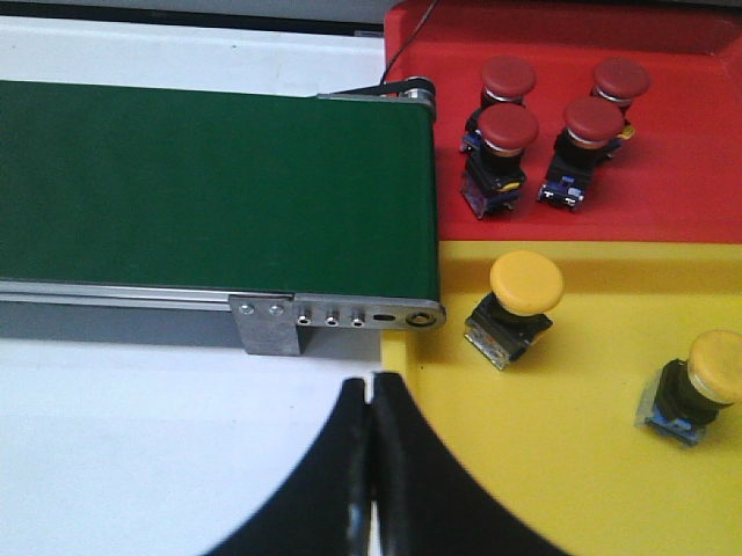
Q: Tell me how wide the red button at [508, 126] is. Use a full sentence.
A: The physical width of the red button at [508, 126] comes out to 4 centimeters.
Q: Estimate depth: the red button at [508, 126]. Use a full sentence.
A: The red button at [508, 126] has a depth from the camera of 36 centimeters.
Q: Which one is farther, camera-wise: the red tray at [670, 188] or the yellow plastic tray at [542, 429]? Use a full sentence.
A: Between the yellow plastic tray at [542, 429] and the red tray at [670, 188], the one that lies farther from the camera is the red tray.
